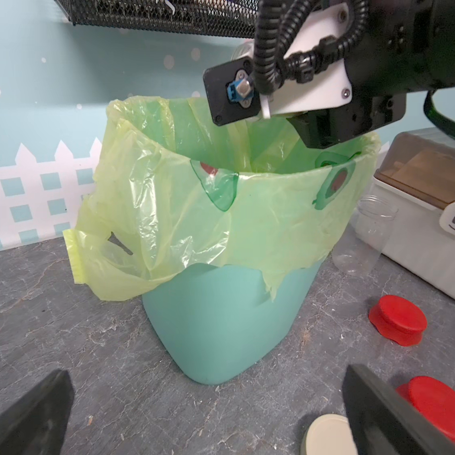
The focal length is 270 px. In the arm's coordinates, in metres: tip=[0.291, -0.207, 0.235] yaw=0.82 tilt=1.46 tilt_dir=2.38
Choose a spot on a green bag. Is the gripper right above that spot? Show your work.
Green bag: pixel (191, 208)
Going straight down, the gripper lands: below the image
Gap right in the image ≈ -0.009 m
Gap up in the image ≈ 0.093 m
Image right, in the arm's axes = (cos(yaw), sin(yaw)) = (cos(0.82), sin(0.82)) = (0.682, 0.731)
Image up, in the arm's axes = (-sin(yaw), cos(yaw)) = (-0.731, 0.682)
Move = gap right × image right + gap up × image up = -0.009 × (0.682, 0.731) + 0.093 × (-0.731, 0.682) = (-0.074, 0.057) m
Goal = tip + move = (0.291, -0.207) + (-0.074, 0.057) = (0.217, -0.150) m
Length of the move = √((-0.074)² + 0.057²) = 0.093 m
Lined up (within 0.02 m)? 0.093 ≥ 0.02, so no
